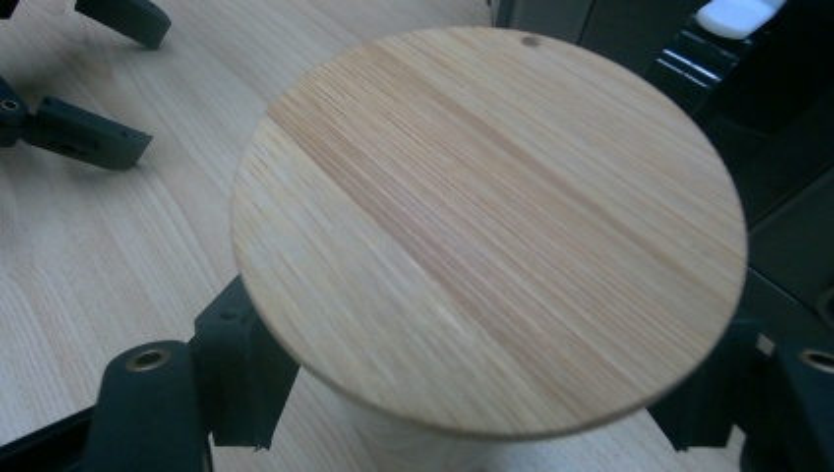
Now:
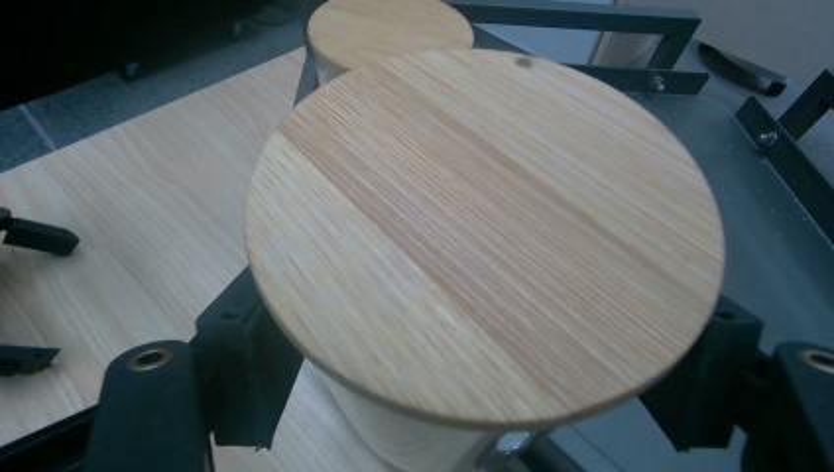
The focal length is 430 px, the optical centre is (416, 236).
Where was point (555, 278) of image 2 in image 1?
moved
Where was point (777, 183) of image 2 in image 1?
out of view
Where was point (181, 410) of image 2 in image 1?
on the gripper
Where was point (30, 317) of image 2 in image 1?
[110, 111]
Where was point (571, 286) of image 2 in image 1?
moved
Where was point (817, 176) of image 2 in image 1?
out of view
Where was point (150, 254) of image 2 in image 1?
[258, 54]
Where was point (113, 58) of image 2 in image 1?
out of view
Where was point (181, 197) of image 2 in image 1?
out of view
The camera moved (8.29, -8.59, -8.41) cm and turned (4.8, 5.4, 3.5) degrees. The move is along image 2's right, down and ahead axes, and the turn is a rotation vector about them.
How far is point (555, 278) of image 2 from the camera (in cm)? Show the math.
Match in image 1: it moved, so can't triangulate
Depth ≈ 6.0 cm
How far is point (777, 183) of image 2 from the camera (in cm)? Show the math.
Match in image 1: out of view, so can't triangulate
Depth ≈ 24.1 cm
